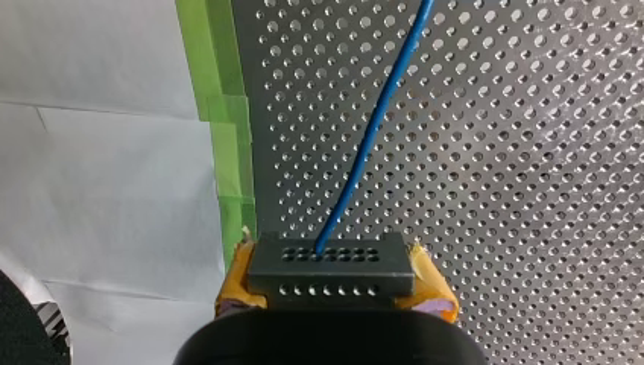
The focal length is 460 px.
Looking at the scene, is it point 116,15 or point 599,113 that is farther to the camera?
point 116,15

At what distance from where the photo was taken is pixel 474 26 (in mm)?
372

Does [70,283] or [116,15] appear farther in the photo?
[70,283]

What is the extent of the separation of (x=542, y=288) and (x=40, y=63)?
556 mm

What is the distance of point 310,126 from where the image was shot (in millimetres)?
433

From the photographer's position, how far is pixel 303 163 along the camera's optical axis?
0.452 m

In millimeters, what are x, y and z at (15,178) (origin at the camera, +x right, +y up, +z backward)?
(-355, 19, -528)

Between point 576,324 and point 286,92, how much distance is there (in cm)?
38.9

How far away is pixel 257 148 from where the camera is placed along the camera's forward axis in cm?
45.2

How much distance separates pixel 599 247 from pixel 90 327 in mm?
641

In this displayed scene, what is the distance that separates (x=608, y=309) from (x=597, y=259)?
66 millimetres

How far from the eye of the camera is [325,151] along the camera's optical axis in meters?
0.442

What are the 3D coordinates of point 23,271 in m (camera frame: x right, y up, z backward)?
(-0.404, -0.102, -0.616)

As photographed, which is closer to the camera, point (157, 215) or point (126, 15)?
point (126, 15)

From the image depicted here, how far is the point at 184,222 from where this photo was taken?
51.3 centimetres

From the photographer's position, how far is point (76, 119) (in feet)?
1.556

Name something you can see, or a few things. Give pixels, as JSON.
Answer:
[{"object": "black connector", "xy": [331, 266]}, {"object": "blue cable", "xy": [372, 130]}]

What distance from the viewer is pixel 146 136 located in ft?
1.535
